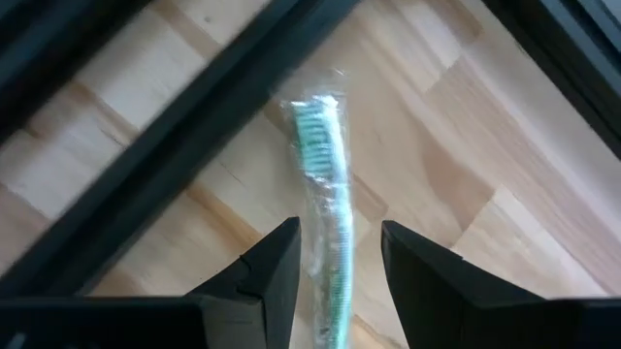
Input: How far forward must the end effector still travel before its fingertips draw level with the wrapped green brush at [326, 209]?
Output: Still 1.5 cm.
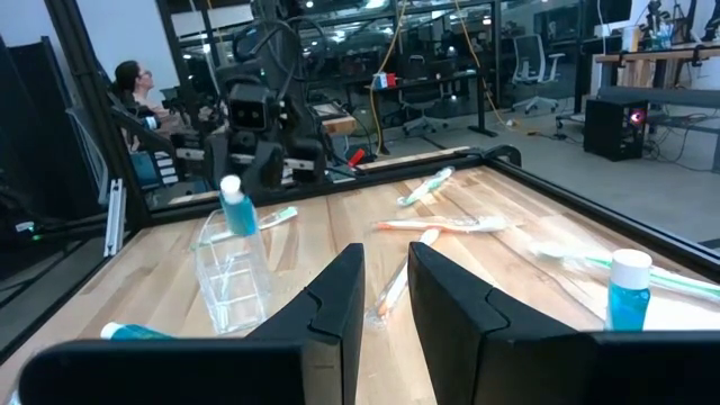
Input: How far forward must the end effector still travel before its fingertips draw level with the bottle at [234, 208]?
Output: Still 24.4 cm.
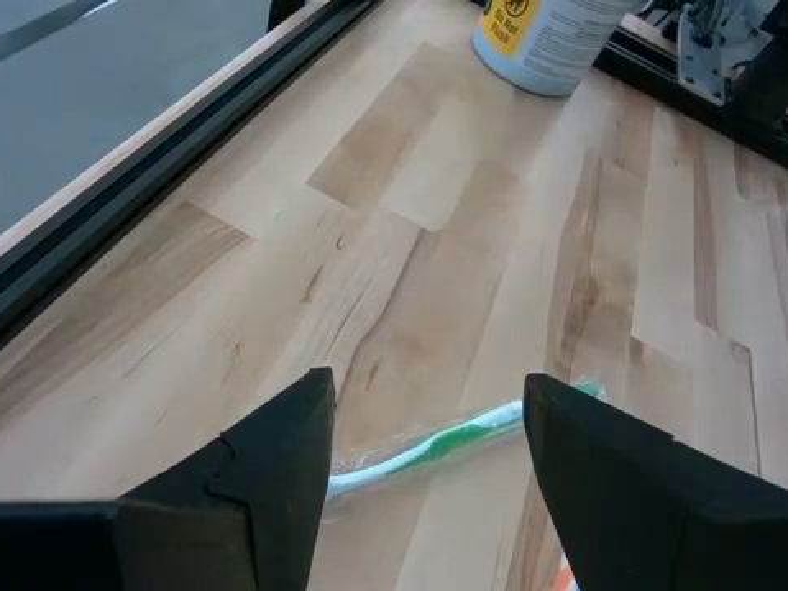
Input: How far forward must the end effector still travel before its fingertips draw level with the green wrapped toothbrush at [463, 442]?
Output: Still 11.6 cm.
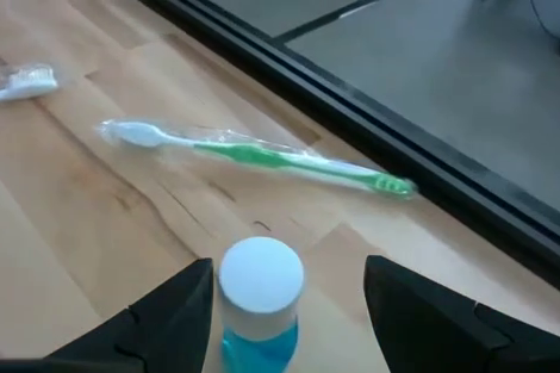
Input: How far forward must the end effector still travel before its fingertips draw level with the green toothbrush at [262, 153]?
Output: Still 13.8 cm.
